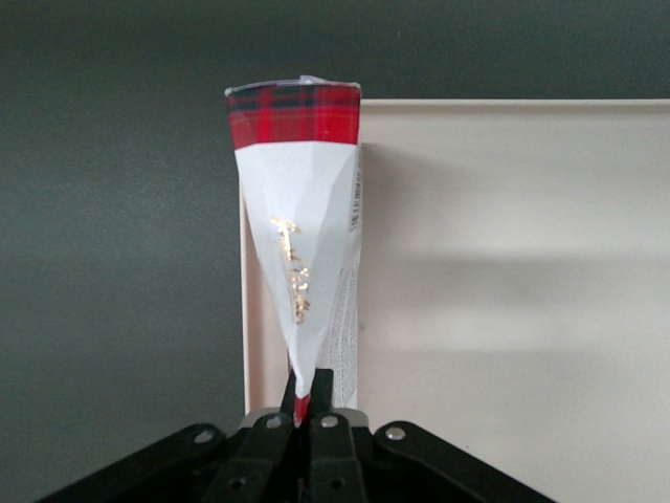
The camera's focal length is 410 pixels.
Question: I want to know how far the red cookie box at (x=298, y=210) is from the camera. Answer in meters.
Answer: 0.125m.

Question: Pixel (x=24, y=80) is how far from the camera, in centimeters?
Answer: 23.4cm.

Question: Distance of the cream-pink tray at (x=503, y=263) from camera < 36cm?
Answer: Yes.

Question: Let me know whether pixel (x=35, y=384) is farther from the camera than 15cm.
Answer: Yes.

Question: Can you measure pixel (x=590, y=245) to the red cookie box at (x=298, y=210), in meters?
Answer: 0.198m.

